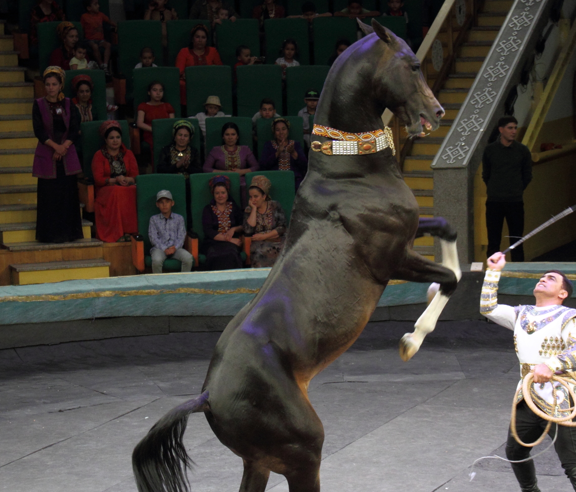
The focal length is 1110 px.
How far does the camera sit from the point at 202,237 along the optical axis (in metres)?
11.5

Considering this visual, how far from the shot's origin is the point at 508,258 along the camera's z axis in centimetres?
1184

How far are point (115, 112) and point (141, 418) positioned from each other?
6.23m

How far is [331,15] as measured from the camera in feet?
47.1

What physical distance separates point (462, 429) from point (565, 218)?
24.1 feet

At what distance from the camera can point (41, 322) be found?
30.3 feet

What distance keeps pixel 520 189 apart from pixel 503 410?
385 centimetres

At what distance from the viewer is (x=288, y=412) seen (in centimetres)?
466

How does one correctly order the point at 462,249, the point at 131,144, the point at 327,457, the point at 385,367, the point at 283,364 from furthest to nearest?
the point at 131,144
the point at 462,249
the point at 385,367
the point at 327,457
the point at 283,364

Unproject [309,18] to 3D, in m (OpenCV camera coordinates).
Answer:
(0.27, -2.89, 14.25)

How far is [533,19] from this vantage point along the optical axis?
41.3ft

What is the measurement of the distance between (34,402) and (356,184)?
442cm

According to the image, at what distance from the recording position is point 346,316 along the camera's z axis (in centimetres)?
477

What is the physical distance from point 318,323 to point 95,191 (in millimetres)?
7448

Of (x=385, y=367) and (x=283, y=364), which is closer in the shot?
(x=283, y=364)

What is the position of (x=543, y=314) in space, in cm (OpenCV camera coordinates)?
(130, 35, 561)

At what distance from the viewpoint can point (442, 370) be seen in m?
8.89

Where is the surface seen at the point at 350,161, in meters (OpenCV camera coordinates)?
(0.27, -0.36, 4.74)

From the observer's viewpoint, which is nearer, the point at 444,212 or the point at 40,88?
the point at 444,212

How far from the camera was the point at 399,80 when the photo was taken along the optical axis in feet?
14.9

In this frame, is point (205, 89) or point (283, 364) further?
point (205, 89)

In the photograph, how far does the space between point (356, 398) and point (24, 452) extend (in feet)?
8.00

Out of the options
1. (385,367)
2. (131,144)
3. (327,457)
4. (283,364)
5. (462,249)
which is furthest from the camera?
(131,144)
